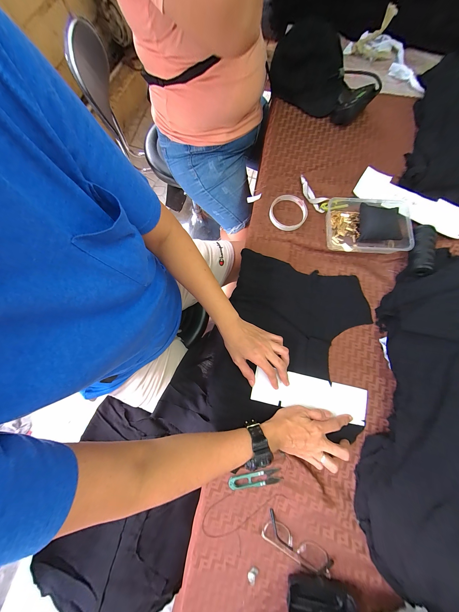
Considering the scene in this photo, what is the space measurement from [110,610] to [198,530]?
0.297 metres

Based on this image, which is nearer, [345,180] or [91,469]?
[91,469]

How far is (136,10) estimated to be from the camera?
0.377m

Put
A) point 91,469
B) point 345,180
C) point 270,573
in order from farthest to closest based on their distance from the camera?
1. point 345,180
2. point 270,573
3. point 91,469

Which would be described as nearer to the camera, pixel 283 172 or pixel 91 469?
pixel 91 469

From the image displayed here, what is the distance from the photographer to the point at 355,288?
0.433 metres

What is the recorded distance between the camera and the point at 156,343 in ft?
1.435

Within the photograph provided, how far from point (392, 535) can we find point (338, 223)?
0.576 m

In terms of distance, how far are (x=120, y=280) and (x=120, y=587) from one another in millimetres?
655

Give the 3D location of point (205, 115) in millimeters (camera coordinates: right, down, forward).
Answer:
(-66, -521, 526)

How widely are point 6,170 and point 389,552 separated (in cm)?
69.9

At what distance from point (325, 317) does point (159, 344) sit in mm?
381

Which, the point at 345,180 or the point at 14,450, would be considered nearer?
the point at 14,450

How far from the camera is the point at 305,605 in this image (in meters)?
0.329

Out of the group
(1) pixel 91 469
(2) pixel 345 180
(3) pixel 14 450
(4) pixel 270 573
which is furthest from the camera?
(2) pixel 345 180

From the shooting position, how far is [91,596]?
0.406m

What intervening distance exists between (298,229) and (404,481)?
0.494m

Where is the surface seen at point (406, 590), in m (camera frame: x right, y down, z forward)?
(0.282, 0.453, 0.307)

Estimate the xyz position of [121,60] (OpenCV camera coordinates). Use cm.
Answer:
(-71.5, -161.7, 127.1)

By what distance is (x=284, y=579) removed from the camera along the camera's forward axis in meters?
0.340

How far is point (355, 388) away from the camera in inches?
15.71

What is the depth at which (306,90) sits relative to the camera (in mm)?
472

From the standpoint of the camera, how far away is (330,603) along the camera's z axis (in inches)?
12.94
